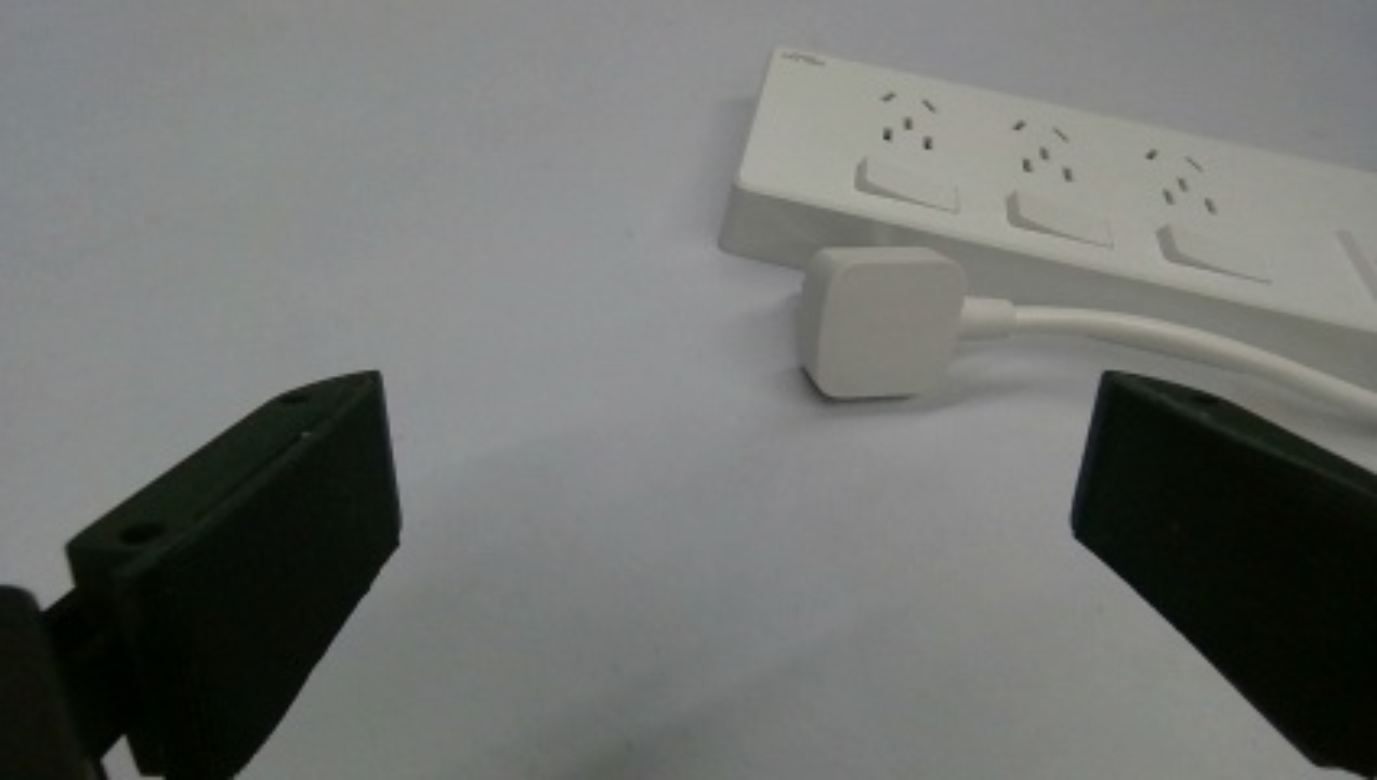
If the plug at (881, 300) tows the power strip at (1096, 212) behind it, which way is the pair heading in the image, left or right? Left.
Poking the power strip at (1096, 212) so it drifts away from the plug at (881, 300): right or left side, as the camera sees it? Left.
